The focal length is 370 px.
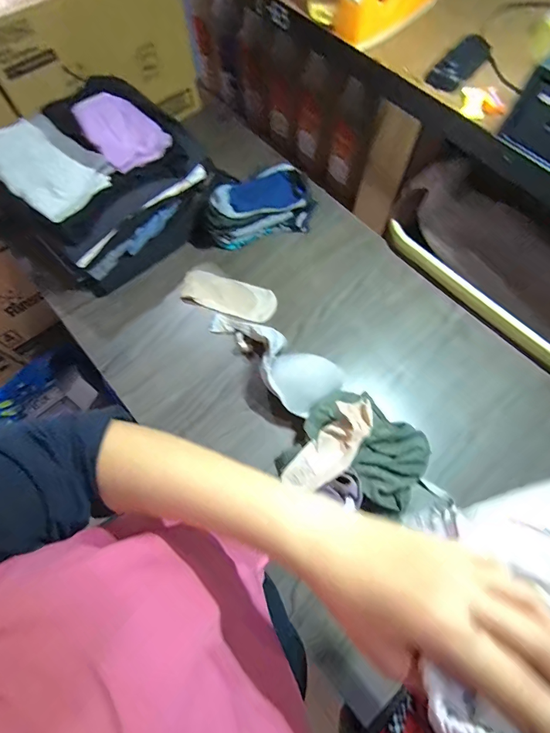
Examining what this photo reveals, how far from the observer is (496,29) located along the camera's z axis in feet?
1.912

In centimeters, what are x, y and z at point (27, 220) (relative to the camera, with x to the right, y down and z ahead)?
(-56.4, -33.3, 85.5)

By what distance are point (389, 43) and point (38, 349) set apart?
1160 mm

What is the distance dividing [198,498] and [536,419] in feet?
2.010

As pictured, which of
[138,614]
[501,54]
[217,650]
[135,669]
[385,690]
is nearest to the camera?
[135,669]

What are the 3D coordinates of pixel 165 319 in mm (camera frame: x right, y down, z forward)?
(-207, -89, 708)

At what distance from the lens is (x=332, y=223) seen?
789 millimetres

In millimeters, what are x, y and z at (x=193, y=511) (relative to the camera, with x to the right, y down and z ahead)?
(-58, 103, 266)

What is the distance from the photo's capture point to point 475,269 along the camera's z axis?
2.352 feet

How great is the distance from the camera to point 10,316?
100.3cm

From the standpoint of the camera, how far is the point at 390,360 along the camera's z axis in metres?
0.679

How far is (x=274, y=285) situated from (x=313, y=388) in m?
0.267

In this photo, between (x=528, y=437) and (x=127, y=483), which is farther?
(x=528, y=437)

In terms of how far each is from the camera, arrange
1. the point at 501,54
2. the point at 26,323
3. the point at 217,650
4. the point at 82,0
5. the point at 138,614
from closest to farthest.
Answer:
the point at 138,614, the point at 217,650, the point at 501,54, the point at 82,0, the point at 26,323

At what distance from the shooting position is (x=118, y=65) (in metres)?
0.764

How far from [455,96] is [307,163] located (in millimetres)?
656

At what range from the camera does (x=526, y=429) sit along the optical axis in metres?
0.624

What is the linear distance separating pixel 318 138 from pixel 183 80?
0.385m

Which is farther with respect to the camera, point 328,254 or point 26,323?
point 26,323

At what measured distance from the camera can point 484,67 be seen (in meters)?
0.565

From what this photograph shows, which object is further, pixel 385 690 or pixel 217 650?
pixel 385 690

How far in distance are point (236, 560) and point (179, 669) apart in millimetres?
137

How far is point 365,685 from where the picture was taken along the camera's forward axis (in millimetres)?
512
